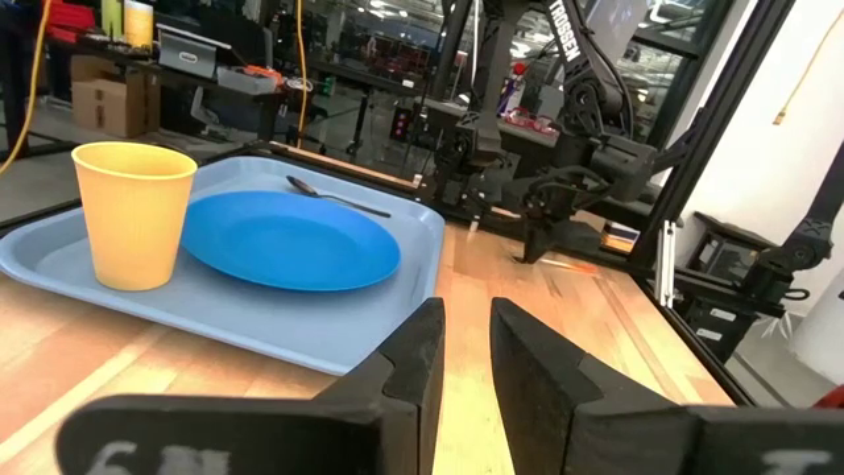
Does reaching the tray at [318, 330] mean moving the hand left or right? Left
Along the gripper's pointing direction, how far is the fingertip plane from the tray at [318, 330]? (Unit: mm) ~241 millimeters
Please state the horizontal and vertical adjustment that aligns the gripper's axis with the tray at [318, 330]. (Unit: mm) Left 109 millimeters and down 153 millimeters
